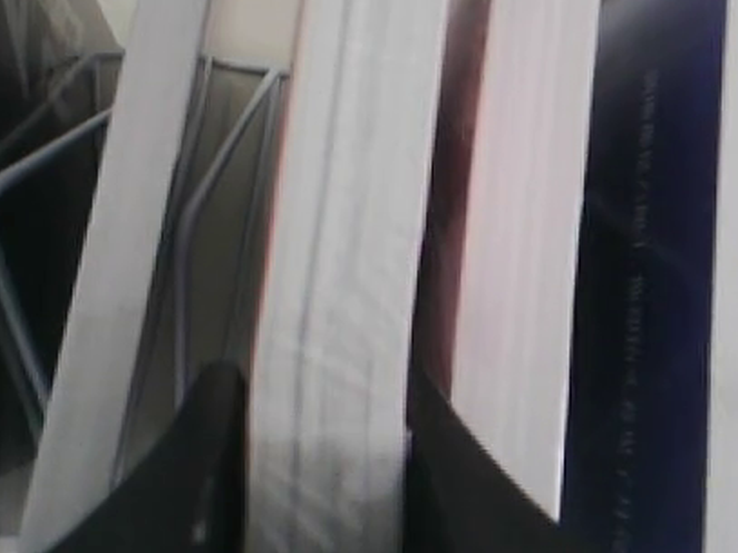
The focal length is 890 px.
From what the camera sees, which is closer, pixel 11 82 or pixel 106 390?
pixel 106 390

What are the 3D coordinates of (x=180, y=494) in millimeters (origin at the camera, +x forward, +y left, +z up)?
(80, 17, -19)

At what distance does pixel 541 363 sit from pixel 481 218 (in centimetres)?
2.3

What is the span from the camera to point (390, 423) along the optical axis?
94 millimetres

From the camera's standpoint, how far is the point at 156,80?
0.136 m

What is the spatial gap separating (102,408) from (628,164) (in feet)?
0.351

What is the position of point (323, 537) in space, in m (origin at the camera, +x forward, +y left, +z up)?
(0.092, 0.005, -0.026)

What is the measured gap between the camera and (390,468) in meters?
0.093

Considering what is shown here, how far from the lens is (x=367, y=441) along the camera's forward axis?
94mm

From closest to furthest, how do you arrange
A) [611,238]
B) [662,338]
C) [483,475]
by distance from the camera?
[483,475] < [662,338] < [611,238]

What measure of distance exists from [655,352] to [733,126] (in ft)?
0.129

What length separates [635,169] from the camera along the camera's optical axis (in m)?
0.171

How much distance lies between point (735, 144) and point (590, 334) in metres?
0.051

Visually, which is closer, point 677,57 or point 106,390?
point 106,390

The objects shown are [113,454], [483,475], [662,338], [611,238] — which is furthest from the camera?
[611,238]

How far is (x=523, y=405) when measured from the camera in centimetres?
13.2

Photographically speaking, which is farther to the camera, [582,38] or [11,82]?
[11,82]

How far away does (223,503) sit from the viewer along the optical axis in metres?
0.086

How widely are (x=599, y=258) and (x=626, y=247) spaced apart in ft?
0.037

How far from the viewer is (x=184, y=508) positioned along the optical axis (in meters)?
0.077

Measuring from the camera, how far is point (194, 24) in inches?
5.41

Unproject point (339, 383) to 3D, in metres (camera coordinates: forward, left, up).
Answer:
(0.092, 0.003, -0.011)
